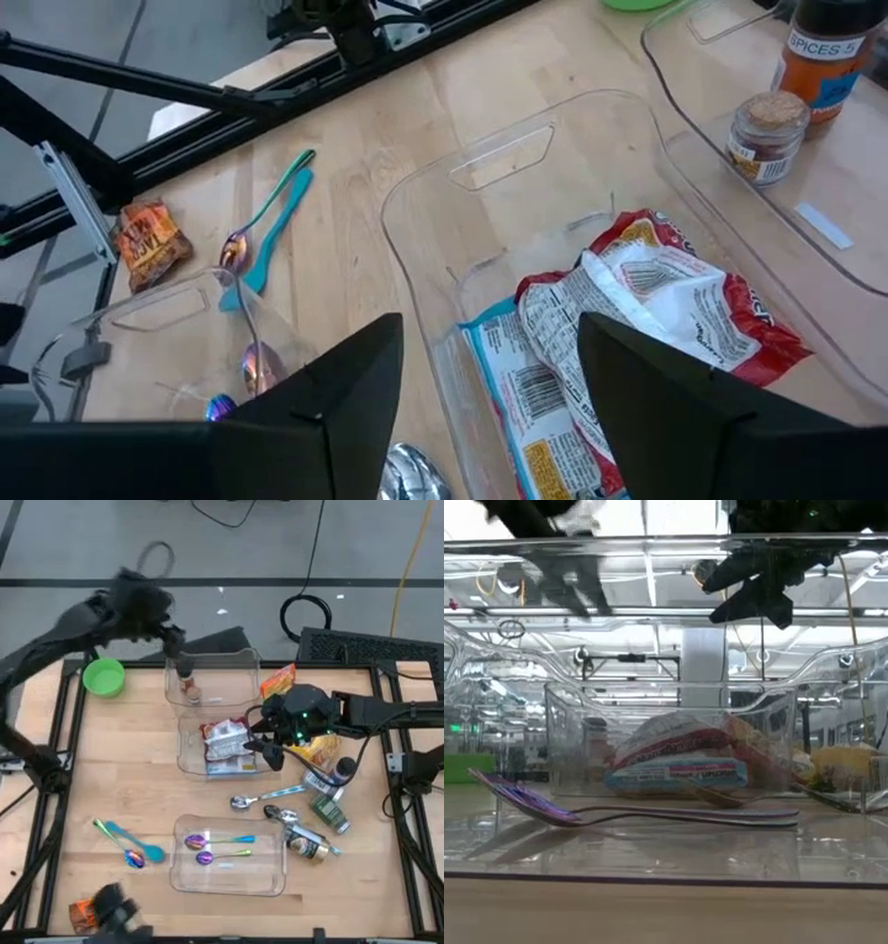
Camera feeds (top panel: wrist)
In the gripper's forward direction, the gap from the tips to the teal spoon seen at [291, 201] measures 36.2 cm.
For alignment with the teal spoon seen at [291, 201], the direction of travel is left.
